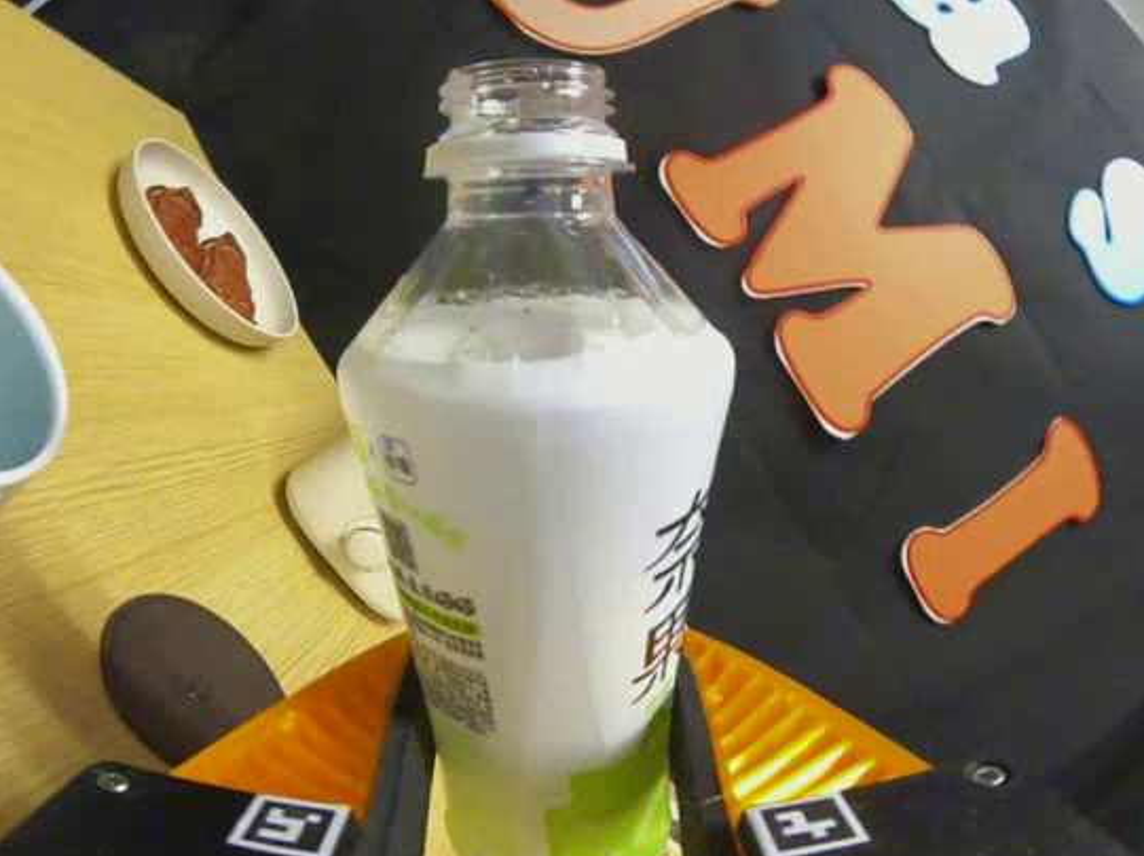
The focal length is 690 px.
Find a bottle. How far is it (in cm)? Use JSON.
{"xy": [538, 489], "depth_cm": 8.2}
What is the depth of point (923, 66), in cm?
66.6
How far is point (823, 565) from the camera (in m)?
0.607
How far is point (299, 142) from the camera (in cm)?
66.5
